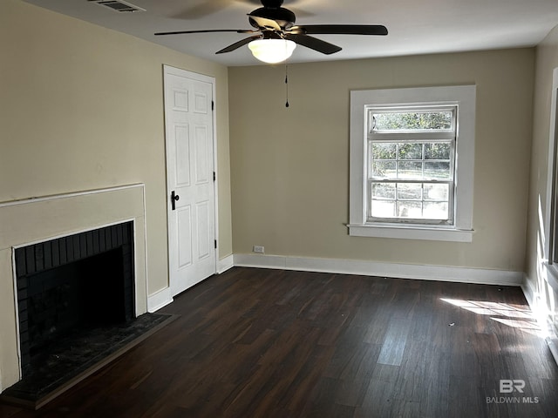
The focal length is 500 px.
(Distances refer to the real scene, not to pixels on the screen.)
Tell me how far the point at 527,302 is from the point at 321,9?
10.9ft

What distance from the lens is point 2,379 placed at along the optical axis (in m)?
3.10

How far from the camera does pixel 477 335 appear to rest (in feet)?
13.1

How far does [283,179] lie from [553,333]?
130 inches

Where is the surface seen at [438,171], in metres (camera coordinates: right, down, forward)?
(1.76, -0.42, 5.54)

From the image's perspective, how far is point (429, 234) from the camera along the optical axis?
5.53m

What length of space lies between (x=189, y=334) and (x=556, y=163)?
127 inches

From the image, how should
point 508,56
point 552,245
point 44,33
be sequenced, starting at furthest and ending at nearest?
point 508,56 → point 552,245 → point 44,33

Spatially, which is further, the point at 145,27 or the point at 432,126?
the point at 432,126

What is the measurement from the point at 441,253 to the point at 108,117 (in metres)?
3.70

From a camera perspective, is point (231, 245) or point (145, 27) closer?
point (145, 27)

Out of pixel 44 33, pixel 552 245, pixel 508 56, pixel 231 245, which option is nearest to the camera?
pixel 44 33

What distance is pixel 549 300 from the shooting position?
12.9 feet

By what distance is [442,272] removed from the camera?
18.2ft

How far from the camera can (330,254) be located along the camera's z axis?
19.6ft

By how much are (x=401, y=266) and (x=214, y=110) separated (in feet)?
9.04

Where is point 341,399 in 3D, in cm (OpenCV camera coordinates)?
(37, 114, 302)

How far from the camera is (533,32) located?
429 cm

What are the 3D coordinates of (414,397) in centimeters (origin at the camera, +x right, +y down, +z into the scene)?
(81, 113, 302)

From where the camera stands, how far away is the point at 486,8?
11.5ft

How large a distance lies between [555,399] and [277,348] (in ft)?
6.02

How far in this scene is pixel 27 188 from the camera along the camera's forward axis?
3.29 m
